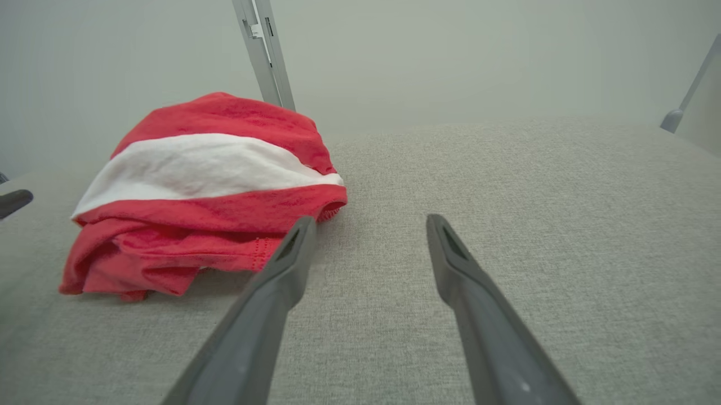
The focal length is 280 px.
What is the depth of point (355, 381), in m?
0.14
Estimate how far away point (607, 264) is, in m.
0.18
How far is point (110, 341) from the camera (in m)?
0.17
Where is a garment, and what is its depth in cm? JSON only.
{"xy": [203, 192], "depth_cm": 16.3}
